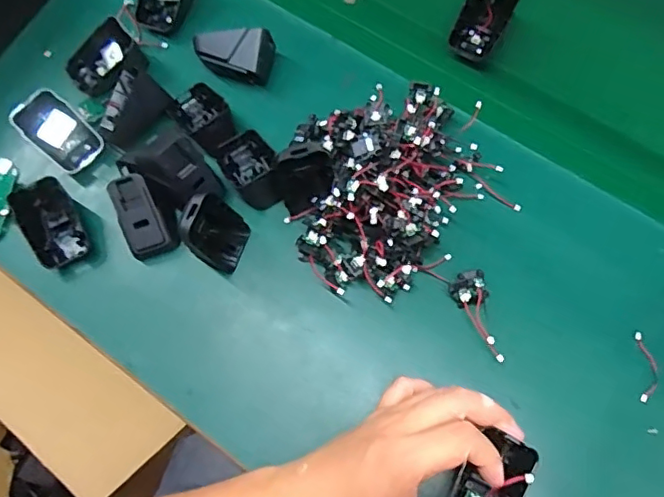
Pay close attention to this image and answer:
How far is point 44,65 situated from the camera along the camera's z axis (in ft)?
1.91

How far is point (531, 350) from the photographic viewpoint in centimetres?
43.9

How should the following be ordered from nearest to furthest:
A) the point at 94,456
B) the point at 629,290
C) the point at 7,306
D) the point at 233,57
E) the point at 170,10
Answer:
the point at 629,290
the point at 233,57
the point at 170,10
the point at 7,306
the point at 94,456

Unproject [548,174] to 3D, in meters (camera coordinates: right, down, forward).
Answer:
(0.186, -0.064, 0.484)

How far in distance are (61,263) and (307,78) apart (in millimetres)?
273

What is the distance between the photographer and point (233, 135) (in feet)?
1.69

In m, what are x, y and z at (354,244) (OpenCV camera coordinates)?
(0.019, -0.003, 0.474)

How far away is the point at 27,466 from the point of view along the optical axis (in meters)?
0.88

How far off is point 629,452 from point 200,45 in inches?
19.01

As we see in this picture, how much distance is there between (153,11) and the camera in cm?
57.0

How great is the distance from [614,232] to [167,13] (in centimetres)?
46.1

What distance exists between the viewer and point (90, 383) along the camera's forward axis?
0.80 meters

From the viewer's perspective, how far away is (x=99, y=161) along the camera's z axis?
21.07 inches

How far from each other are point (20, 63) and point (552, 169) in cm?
51.8

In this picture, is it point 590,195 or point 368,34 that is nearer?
point 590,195

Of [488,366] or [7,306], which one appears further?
[7,306]

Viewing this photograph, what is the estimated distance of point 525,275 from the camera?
462mm

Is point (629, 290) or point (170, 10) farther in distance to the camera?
point (170, 10)

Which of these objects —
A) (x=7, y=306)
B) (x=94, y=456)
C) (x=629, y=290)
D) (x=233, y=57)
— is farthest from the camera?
(x=94, y=456)

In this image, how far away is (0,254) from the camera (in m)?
0.51

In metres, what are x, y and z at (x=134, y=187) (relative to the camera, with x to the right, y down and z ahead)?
(-0.158, -0.049, 0.472)

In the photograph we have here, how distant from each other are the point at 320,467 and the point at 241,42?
361 millimetres

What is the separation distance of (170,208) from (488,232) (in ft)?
0.87
